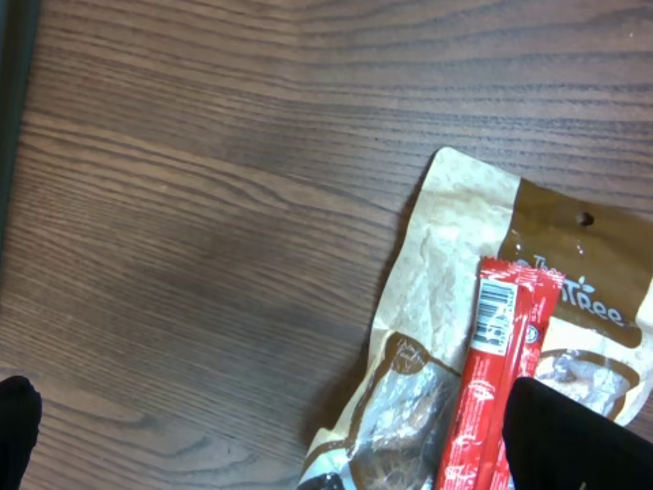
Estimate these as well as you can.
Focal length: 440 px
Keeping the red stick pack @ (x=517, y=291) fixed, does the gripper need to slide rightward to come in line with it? yes
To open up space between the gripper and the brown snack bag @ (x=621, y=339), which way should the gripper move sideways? left
